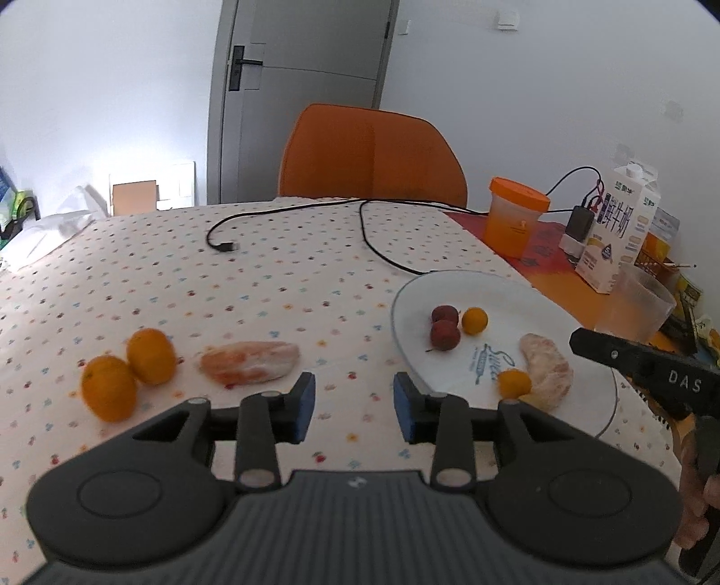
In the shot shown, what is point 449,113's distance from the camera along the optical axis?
1.159 meters

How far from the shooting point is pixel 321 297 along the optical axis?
0.316 m

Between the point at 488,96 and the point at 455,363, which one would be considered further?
the point at 488,96

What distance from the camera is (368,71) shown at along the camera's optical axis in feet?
4.808

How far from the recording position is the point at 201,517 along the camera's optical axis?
1.78 inches

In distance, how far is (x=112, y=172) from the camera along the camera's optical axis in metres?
1.228

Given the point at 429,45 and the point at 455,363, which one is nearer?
the point at 455,363

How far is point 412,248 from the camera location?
0.440 meters

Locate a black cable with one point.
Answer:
[364, 237]

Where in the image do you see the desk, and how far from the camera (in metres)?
(269, 279), 0.328 metres

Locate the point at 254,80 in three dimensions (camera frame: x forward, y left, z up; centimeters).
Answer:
(128.6, 48.4, 104.3)

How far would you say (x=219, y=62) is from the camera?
115.8cm

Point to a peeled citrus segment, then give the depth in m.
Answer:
[250, 362], 0.212 m

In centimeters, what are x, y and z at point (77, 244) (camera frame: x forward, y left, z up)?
(32.4, 36.9, 7.4)

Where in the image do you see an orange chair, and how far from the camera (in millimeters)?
(371,152), 754 millimeters

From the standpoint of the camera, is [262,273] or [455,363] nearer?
[455,363]

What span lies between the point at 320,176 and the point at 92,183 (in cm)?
137.6

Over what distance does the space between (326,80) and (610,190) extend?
1486 millimetres

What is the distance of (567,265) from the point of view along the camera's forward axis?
52.8cm

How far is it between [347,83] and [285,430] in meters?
1.799

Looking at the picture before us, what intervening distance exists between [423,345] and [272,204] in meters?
0.357
